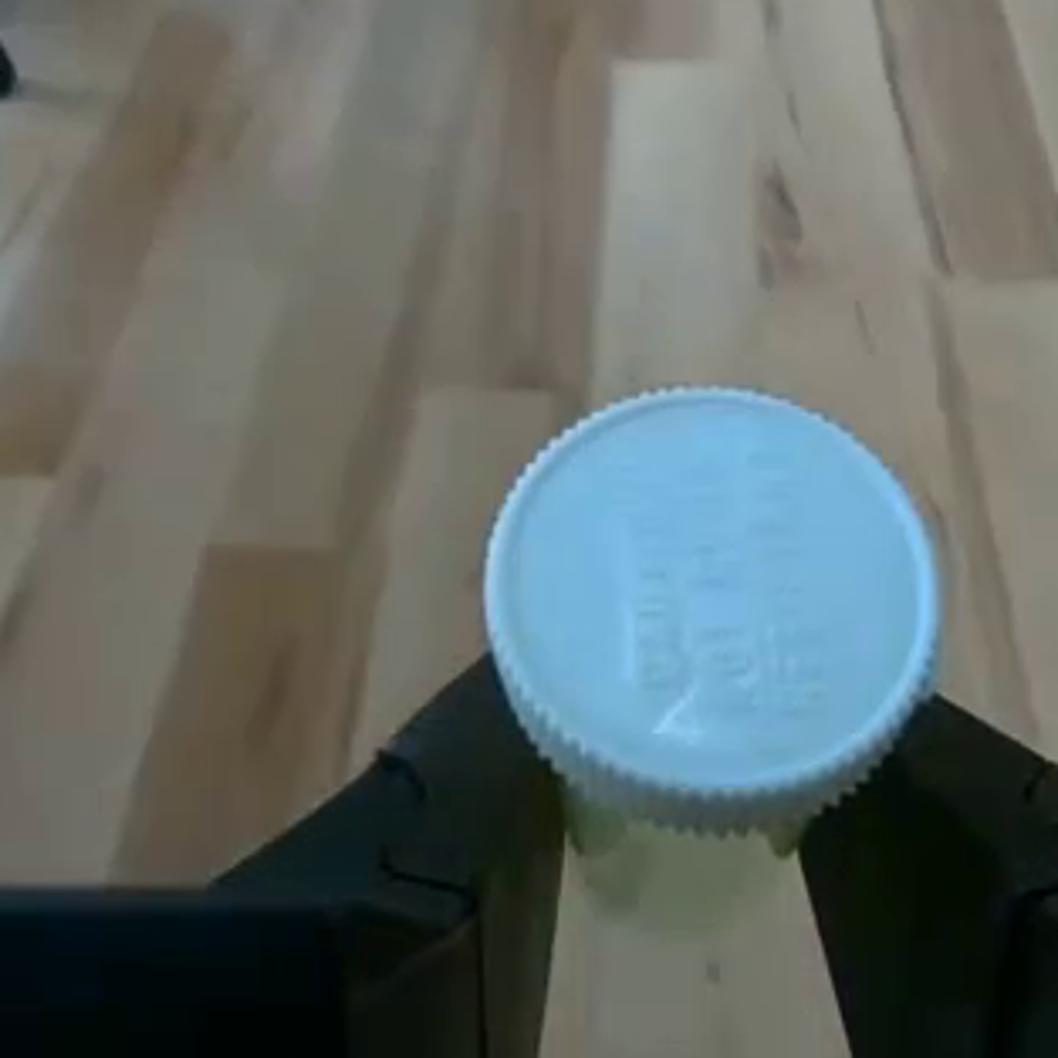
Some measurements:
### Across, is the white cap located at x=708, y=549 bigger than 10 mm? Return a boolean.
true

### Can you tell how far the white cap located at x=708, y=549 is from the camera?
7 cm

